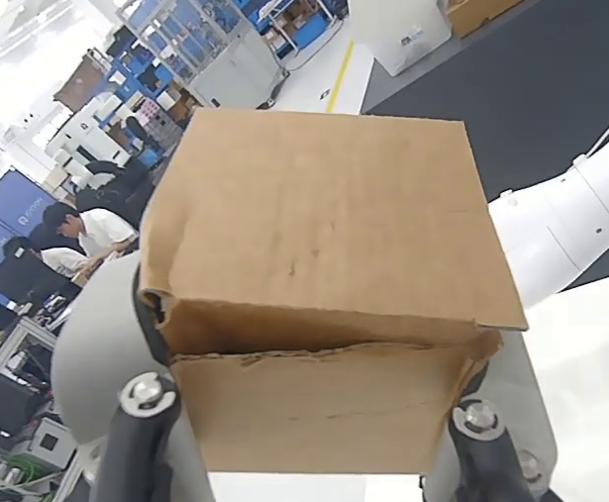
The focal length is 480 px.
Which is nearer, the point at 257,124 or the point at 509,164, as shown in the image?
the point at 257,124

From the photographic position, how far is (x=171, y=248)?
0.350 ft

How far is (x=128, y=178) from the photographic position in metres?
4.730

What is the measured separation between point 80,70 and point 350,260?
8420mm

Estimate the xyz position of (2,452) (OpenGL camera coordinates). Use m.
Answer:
(-2.026, -1.341, -3.017)

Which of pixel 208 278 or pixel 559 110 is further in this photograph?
pixel 559 110

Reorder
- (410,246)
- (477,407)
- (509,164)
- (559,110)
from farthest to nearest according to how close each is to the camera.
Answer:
(509,164)
(559,110)
(410,246)
(477,407)

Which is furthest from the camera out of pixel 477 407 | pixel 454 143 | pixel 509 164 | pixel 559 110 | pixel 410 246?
pixel 509 164

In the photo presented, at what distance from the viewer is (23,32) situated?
24.851 ft

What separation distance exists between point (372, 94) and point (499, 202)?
88.5cm

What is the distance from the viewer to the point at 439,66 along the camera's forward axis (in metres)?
1.120

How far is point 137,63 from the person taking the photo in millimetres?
7360

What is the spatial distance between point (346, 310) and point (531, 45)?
1.151 metres

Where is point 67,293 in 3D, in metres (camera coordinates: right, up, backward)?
(-1.600, -0.286, -3.195)

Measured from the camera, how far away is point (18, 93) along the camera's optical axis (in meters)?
7.405

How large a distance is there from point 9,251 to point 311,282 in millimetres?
3450

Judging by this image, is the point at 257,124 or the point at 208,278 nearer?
the point at 208,278

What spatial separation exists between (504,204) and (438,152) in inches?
14.66

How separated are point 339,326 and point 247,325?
19mm

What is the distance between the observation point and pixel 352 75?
4.865 metres

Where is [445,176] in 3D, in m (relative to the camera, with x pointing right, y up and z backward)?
(0.039, 0.020, -0.132)

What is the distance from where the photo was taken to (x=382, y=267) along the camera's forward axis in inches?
4.14

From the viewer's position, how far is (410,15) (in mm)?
1161
